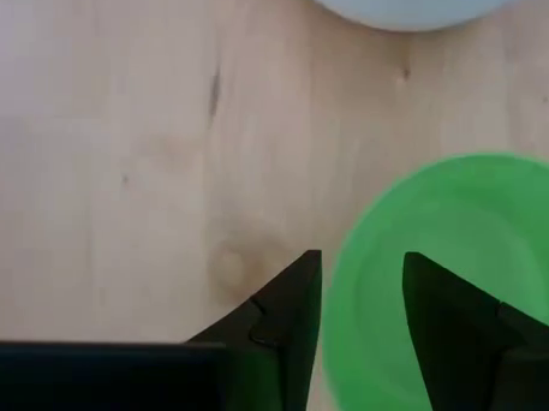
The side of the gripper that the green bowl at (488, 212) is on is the right.
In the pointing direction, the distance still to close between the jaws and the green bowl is 6.5 centimeters.
